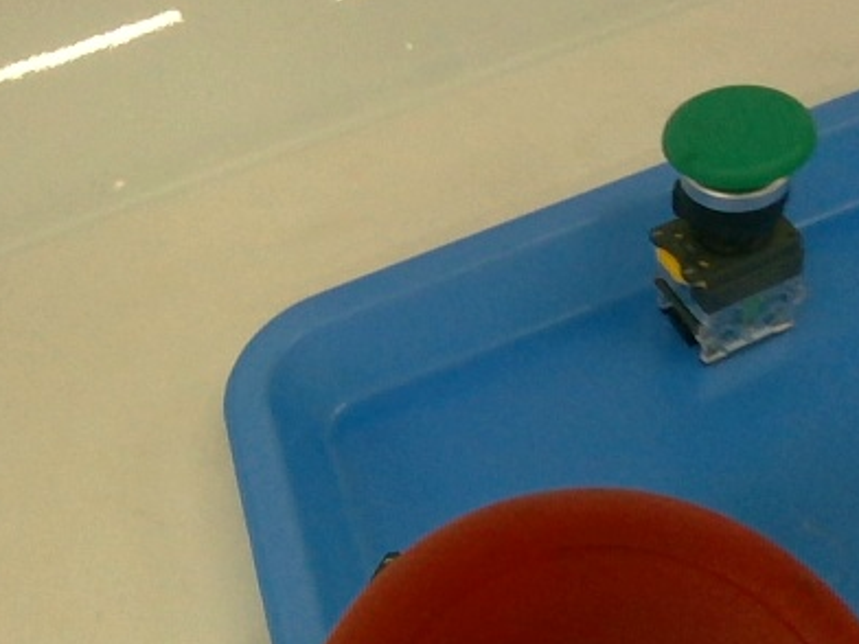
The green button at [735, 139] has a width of 4 centimeters.
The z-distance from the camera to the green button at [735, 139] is 22 centimeters.
